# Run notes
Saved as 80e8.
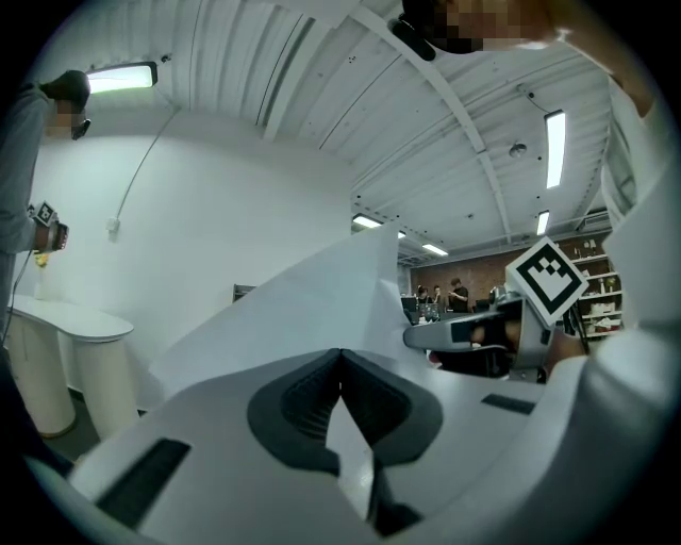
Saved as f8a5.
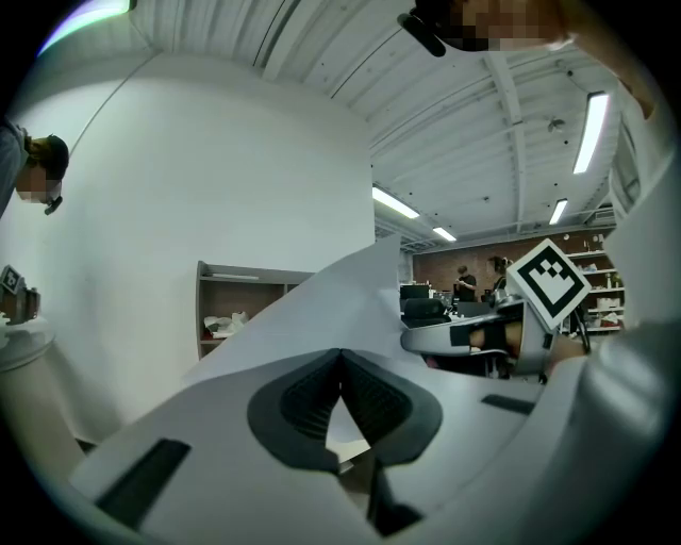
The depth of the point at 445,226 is 3.61 meters.
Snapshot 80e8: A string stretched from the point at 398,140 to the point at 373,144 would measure 0.27 meters.
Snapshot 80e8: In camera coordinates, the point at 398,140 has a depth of 1.42 meters.
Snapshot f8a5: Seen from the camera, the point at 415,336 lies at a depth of 0.15 meters.
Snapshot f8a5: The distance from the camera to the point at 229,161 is 0.58 meters.
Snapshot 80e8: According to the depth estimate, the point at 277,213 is 1.19 meters from the camera.
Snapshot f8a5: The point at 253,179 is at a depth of 0.64 meters.
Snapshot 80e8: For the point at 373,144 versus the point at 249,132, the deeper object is the point at 373,144.
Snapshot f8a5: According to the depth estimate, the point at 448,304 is 2.52 meters from the camera.
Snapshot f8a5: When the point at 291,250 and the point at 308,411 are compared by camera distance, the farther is the point at 291,250.
